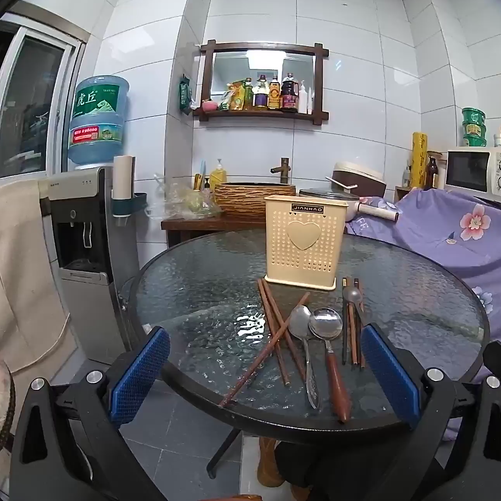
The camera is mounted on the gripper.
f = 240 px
- If you ran np.fliplr on the photo, which side would the small spoon at [351, 297] appear on, left or right?
- left
- Suppose we store range-from-camera for the rice cooker and the steel spoon at [300, 326]. Which gets the minimum of the two ranges, the rice cooker or the steel spoon at [300, 326]?
- the steel spoon
- If both were identical tools, which would look smaller to this wrist camera, the wooden-handled spoon at [327, 330] or the rice cooker?
- the rice cooker
- To tow the rice cooker closer to the centre of the photo, which side of it should the rope be tied to, right or left?
- left
- Suppose another picture is butted against this photo's left edge. Is the rice cooker nearer that shared border than the opposite edge?
- no
- With the least rotation, the arm should get the small spoon at [351, 297] off the edge of the image. Should the camera yaw right or left?
- left
